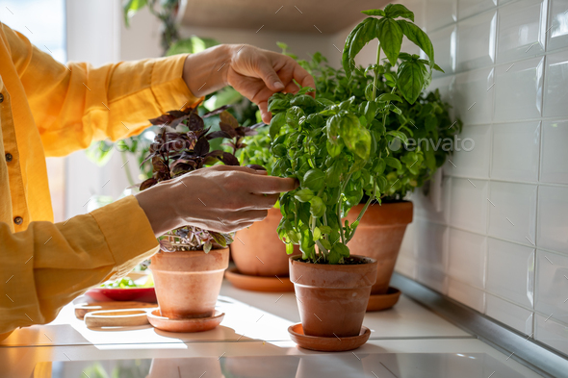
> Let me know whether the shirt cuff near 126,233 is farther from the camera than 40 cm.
yep
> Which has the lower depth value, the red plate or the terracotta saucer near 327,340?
Between the red plate and the terracotta saucer near 327,340, the one more in the foreground is the terracotta saucer.
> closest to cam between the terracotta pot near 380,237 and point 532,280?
Between the terracotta pot near 380,237 and point 532,280, the one closer to the camera is point 532,280.
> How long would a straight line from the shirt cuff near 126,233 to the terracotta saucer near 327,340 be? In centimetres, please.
The actual distance between the shirt cuff near 126,233 and the terracotta saucer near 327,340 is close to 28.2 cm.
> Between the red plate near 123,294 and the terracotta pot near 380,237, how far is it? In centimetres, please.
A string stretched from the terracotta pot near 380,237 to the red plate near 123,294 would measure 40.7 cm.
